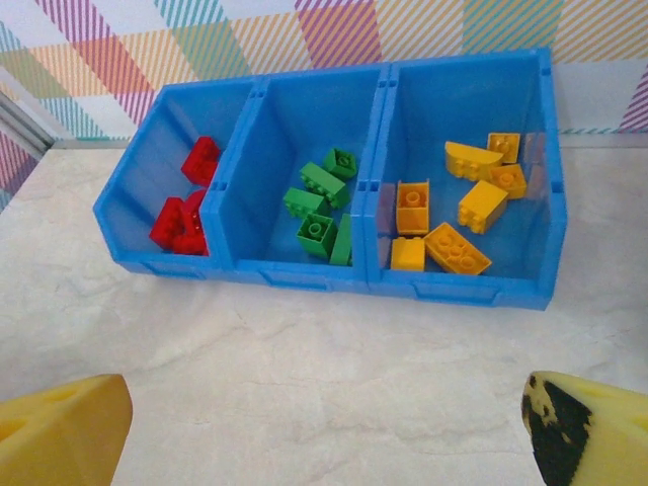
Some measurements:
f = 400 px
**Question:** How long is it, the blue plastic three-compartment bin?
**Answer:** In the real world, the longest dimension of the blue plastic three-compartment bin is about 455 mm.

**Question:** Estimate how far from the lens the blue plastic three-compartment bin is.
**Answer:** In this image, the depth of the blue plastic three-compartment bin is roughly 389 mm.

**Question:** Please tell me whether the red lego seen at (198, 167) or the green lego seen at (316, 235) is farther from the camera.
**Answer:** Of the red lego seen at (198, 167) and the green lego seen at (316, 235), the more remote from the camera is the red lego.

**Question:** width of the green lego seen at (316, 235)?
**Answer:** Measured across, the green lego seen at (316, 235) comes to 39 mm.

